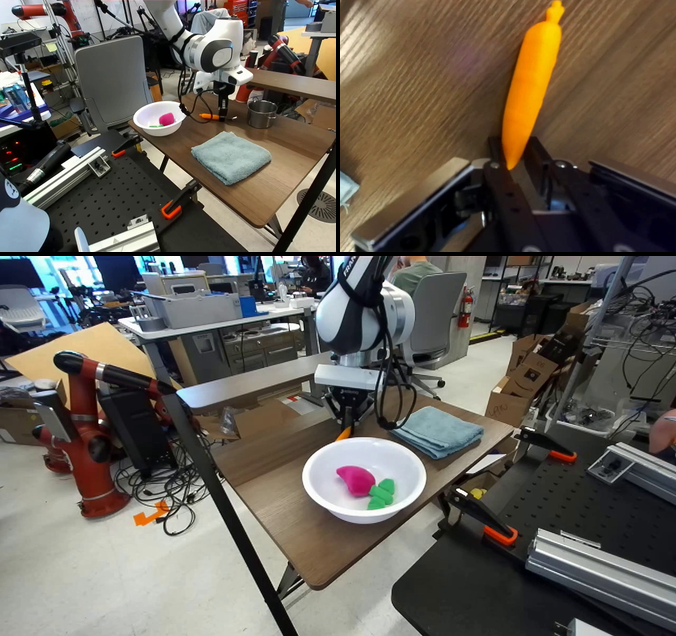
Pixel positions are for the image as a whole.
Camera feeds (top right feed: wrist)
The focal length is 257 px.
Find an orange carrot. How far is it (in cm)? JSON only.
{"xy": [528, 80], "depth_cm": 15.1}
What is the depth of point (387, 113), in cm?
16.8
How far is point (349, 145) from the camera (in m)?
0.172
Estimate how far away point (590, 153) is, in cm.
19.7
